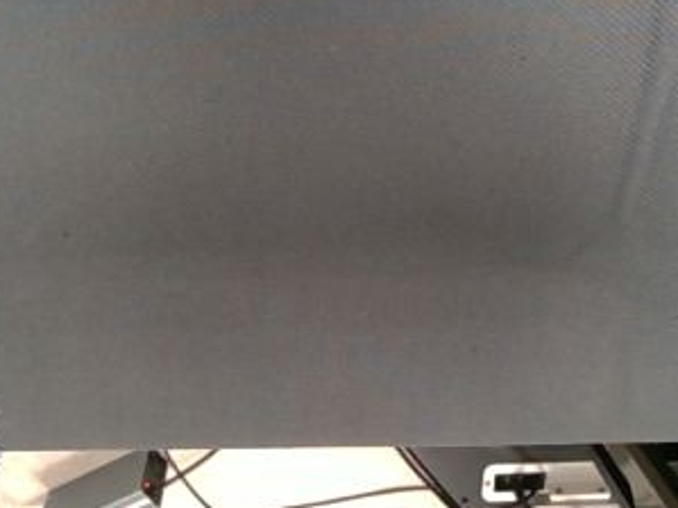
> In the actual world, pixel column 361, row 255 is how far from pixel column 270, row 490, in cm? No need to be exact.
As the crow flies, pixel column 361, row 255 to pixel column 270, row 490 is 138 cm.
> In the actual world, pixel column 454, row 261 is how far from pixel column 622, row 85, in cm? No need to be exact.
As the crow flies, pixel column 454, row 261 to pixel column 622, row 85 is 6 cm.
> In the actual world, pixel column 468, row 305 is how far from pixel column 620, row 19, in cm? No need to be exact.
As the crow flies, pixel column 468, row 305 to pixel column 620, row 19 is 8 cm.
